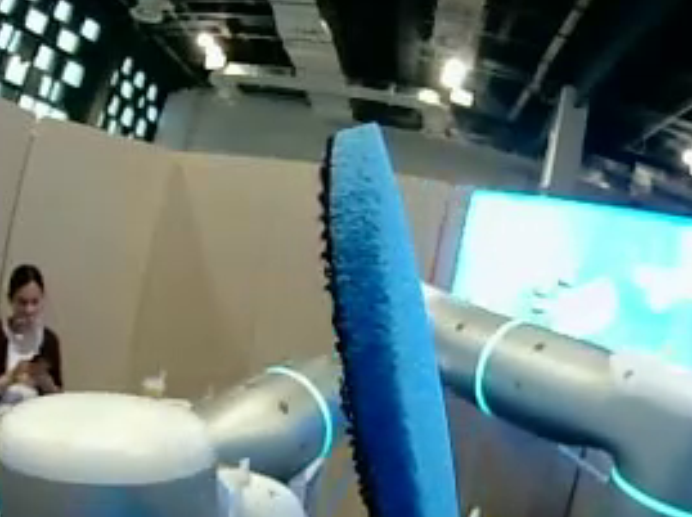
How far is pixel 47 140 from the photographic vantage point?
2.331 metres

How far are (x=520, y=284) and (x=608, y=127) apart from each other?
222.68 inches

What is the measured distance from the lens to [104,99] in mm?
6565

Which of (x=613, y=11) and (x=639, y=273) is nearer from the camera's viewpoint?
(x=639, y=273)

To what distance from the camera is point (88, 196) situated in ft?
8.358

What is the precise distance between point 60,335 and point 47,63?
480.0cm

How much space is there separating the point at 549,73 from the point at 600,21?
1.328 metres

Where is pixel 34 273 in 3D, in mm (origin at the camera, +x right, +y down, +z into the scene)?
(-1359, -2, 2097)

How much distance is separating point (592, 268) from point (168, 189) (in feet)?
7.103

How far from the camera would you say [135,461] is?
164mm

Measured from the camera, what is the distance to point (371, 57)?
6997mm

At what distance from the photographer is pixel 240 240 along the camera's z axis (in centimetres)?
267.4

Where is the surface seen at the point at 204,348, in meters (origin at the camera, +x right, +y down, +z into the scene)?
(-0.723, 0.427, 2.670)

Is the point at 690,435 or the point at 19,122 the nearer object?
the point at 690,435

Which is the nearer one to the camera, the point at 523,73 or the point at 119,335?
the point at 119,335

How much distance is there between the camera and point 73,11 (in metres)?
5.769

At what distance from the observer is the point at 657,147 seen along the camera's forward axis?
6.415 m

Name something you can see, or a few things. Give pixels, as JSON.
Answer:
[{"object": "insole", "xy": [392, 487]}]
